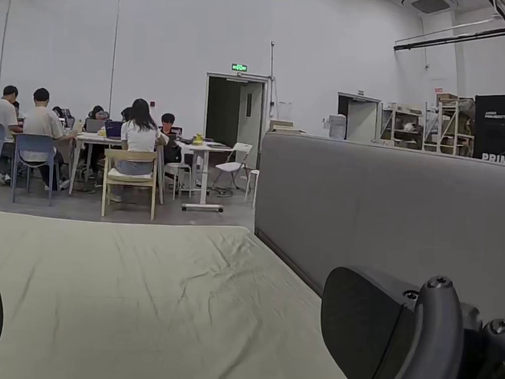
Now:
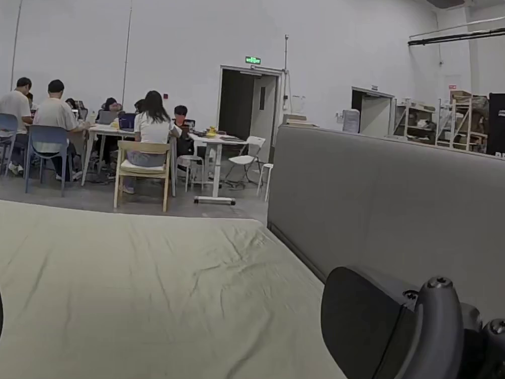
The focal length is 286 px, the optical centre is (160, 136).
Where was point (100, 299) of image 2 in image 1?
[88, 308]
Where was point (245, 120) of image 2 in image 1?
[232, 127]
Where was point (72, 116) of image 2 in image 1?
[59, 125]
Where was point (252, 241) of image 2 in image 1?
[239, 248]
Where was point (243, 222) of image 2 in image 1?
[231, 229]
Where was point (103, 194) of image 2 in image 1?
[91, 202]
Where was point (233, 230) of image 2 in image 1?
[220, 237]
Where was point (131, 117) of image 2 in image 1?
[118, 125]
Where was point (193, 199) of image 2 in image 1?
[181, 207]
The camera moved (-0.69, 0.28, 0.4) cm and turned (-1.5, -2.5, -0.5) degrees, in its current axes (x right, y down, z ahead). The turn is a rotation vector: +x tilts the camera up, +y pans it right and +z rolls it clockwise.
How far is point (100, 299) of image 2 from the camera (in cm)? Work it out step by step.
Same point in image 1: (88, 308)
Lens distortion: too large to triangulate
Depth by eye ≈ 70.9 cm
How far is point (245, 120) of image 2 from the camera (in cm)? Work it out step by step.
Same point in image 1: (232, 127)
Lens distortion: small
Without the rotation = (232, 127) rotated by (1.5, 2.5, 0.5) degrees = (246, 120)
Disparity in x = 246 − 245 = 1 px, too small to triangulate
Depth by eye ≈ 710.9 cm
